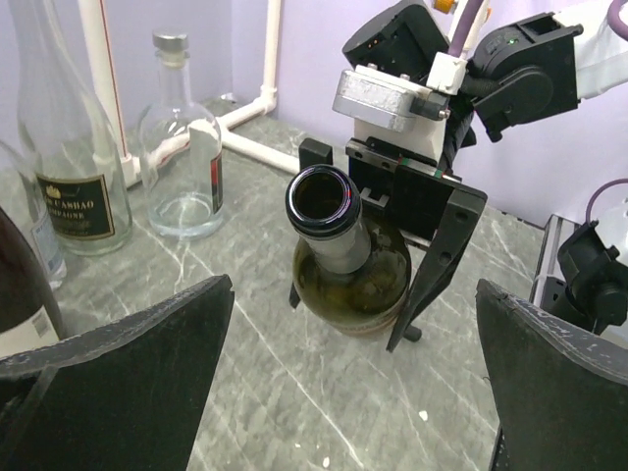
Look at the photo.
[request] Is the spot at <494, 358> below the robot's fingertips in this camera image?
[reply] Yes.
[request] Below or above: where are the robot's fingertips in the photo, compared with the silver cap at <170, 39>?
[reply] The robot's fingertips appear below the silver cap at <170, 39> in the photo.
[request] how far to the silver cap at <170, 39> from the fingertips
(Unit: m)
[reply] The gap is 0.39 meters.
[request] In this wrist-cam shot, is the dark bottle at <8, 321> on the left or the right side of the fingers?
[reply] left
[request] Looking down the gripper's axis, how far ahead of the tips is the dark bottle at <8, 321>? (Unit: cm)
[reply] About 6 centimeters along the axis.
